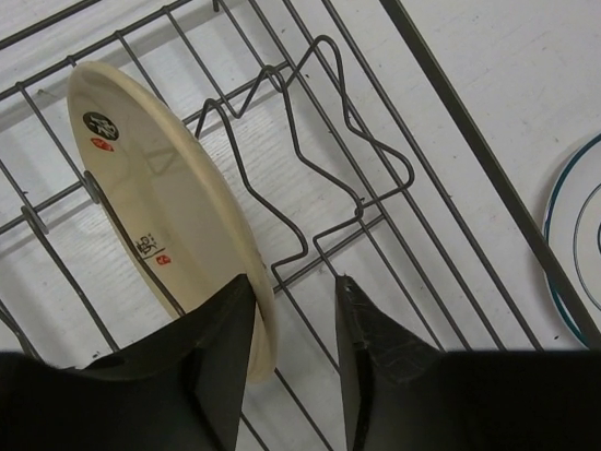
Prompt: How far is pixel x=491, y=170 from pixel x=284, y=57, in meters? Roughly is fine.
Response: About 0.16 m

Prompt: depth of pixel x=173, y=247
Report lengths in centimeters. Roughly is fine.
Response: About 23 cm

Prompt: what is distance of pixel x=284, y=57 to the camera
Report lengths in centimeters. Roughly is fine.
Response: About 28 cm

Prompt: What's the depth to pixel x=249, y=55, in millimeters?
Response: About 279 mm

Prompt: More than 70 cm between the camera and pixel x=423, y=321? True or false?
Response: False

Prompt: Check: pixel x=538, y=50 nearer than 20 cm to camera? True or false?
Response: False

